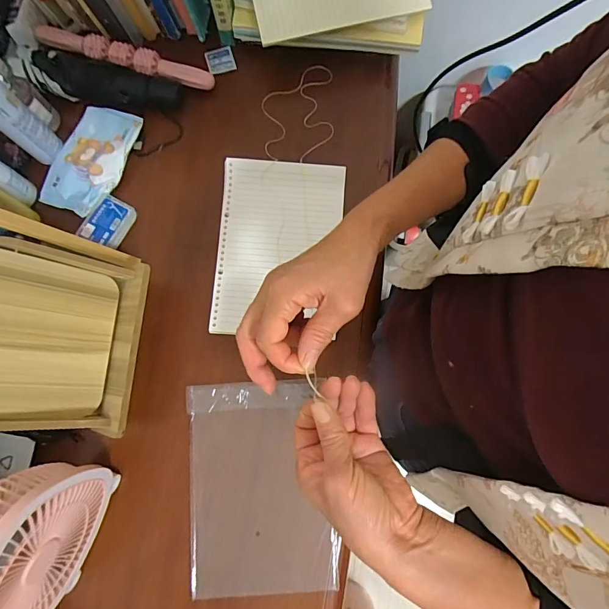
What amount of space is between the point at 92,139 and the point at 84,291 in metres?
0.260

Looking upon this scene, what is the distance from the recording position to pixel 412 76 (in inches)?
33.67

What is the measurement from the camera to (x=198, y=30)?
0.622 metres

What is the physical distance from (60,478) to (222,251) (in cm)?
33.0

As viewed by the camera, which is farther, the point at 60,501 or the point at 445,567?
the point at 60,501

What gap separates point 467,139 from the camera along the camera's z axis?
31.3cm

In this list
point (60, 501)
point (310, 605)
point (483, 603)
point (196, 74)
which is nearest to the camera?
point (483, 603)

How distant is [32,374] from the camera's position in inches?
16.69

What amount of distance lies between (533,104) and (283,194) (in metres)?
0.351

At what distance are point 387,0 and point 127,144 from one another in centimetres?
43.1

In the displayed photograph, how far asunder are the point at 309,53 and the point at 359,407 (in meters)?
0.569

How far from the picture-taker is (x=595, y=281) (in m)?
0.173

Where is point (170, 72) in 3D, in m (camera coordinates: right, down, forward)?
(-0.201, -0.348, 0.593)

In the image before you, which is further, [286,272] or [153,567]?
[153,567]

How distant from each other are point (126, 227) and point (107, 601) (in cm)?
48.2

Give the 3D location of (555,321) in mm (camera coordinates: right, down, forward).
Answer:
(124, 8, 195)

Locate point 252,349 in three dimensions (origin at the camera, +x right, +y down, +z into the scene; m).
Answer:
(-0.040, 0.035, 0.306)

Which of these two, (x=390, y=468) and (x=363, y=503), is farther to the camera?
(x=390, y=468)

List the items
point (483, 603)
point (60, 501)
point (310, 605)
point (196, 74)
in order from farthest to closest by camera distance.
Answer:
point (196, 74), point (310, 605), point (60, 501), point (483, 603)

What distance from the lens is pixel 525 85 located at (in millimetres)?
302

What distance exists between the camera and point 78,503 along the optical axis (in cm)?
43.3

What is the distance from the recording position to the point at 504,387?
254 mm

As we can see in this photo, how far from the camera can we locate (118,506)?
512 millimetres
